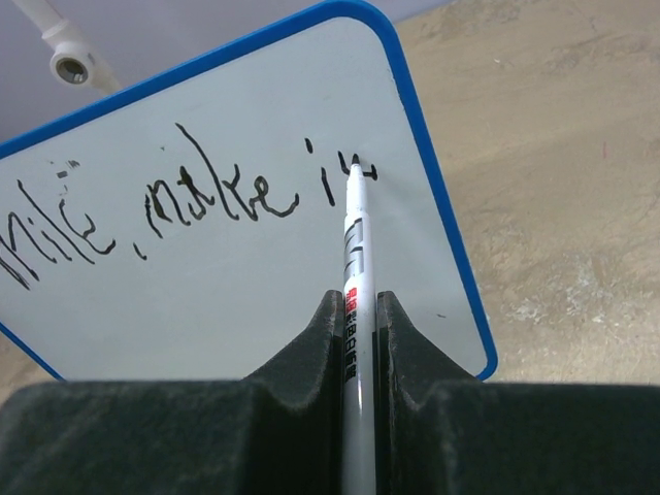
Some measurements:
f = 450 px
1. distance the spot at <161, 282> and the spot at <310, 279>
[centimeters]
8.3 centimetres
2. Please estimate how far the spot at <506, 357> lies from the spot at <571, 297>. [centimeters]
5.7 centimetres
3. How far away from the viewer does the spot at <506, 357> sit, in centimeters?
27.1 centimetres
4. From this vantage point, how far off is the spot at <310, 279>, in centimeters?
22.5 centimetres
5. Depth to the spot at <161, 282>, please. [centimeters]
24.7 centimetres
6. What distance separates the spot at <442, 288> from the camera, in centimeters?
21.3 centimetres
